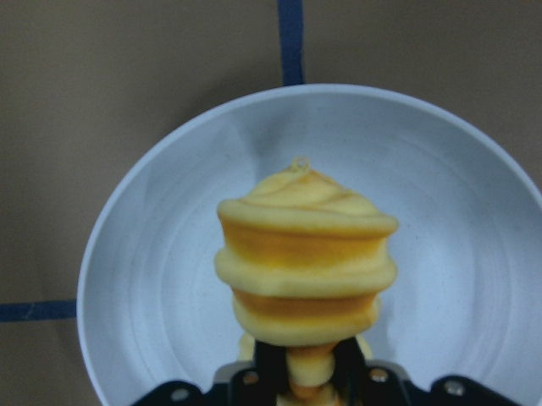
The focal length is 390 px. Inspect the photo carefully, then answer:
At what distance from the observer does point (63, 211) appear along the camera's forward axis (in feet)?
0.596

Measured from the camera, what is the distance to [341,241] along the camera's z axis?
0.120 meters

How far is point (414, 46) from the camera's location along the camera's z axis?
0.158m

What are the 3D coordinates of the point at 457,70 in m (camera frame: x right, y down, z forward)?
(0.074, -0.053, 0.160)

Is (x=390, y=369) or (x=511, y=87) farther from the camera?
(x=511, y=87)

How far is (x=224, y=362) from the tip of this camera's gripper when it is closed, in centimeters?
5.5

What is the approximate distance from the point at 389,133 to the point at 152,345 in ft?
0.480

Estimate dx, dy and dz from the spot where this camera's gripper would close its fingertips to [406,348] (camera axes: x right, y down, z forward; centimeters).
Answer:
(5.3, 1.2, 3.0)

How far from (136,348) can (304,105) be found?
0.444 ft

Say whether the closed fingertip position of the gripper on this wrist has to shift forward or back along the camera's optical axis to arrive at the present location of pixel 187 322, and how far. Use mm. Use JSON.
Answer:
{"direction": "forward", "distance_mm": 30}

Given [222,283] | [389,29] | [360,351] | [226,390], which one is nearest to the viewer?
[226,390]

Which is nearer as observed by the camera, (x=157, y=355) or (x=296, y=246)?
(x=296, y=246)

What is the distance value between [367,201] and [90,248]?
108mm

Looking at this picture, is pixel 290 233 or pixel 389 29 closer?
pixel 290 233

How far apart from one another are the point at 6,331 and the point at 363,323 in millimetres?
183

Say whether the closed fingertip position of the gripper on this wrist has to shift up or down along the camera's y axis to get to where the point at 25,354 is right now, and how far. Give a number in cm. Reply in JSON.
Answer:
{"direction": "down", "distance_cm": 2.0}

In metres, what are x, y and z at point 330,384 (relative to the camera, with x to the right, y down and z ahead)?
(0.018, 0.060, 0.127)

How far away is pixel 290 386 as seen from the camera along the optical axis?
124 millimetres

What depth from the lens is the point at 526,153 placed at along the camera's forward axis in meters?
0.167

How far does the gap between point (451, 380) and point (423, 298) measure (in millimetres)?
76

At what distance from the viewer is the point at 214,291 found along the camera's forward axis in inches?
7.29

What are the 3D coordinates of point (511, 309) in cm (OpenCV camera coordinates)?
(10.5, 4.9, 17.4)

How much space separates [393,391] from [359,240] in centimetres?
4.3

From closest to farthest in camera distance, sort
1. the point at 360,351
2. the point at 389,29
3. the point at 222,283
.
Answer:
the point at 360,351, the point at 389,29, the point at 222,283

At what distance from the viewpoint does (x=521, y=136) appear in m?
0.165

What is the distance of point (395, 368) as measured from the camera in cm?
11.9

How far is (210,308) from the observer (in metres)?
0.187
